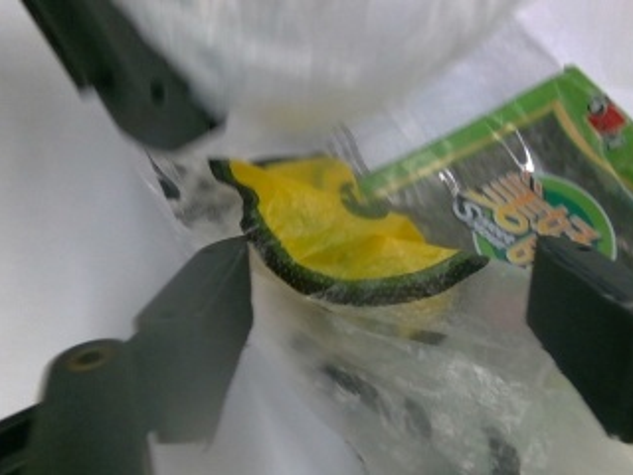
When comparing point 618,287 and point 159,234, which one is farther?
point 159,234

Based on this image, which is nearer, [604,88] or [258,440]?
[258,440]

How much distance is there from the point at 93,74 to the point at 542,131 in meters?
0.151

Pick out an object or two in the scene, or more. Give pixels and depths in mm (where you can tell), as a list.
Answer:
- green seaweed packet (574,194): 150 mm
- yellow packet (339,232)

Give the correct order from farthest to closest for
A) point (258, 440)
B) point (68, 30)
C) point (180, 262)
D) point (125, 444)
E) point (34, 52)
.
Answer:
point (34, 52) > point (180, 262) > point (258, 440) > point (68, 30) > point (125, 444)

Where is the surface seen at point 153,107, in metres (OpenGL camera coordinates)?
(-0.033, 0.026, -0.090)

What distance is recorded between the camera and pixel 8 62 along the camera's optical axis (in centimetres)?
23.2

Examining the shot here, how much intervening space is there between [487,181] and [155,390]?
134mm

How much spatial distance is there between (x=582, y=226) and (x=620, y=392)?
0.100m

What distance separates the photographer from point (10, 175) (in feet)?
0.667

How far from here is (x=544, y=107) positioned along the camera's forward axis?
0.164 metres

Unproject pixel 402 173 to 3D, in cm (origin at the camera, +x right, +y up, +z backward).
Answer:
(3.3, 2.5, -16.3)

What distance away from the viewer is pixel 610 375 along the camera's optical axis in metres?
0.065

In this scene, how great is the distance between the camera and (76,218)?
0.627 feet

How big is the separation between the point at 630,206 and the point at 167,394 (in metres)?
0.162

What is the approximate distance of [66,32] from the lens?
0.284ft

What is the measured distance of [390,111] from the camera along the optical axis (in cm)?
19.8

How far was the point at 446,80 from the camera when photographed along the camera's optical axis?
20.2 cm
